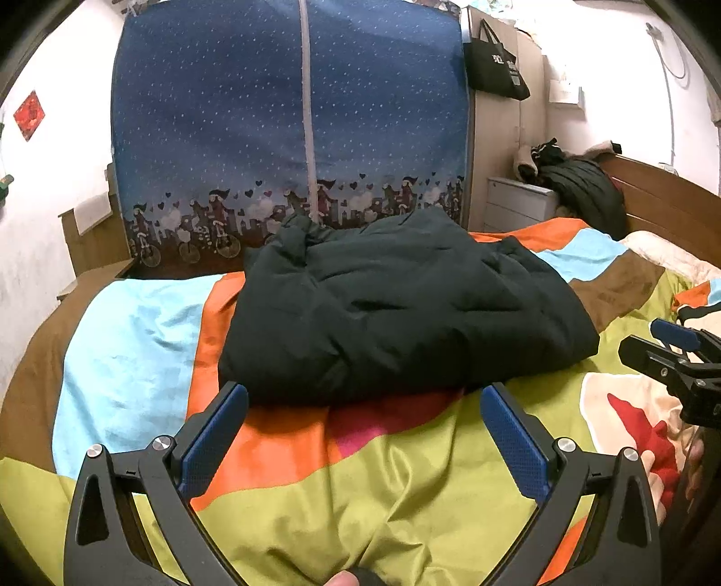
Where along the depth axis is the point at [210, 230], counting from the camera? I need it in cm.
89.3
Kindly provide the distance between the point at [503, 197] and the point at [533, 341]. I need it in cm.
128.8
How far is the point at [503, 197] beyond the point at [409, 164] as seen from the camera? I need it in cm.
17.5
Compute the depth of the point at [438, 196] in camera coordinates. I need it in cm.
122.0
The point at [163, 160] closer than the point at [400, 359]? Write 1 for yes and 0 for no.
0
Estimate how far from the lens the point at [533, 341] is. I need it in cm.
23.9
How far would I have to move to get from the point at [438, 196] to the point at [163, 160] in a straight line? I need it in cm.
119.8
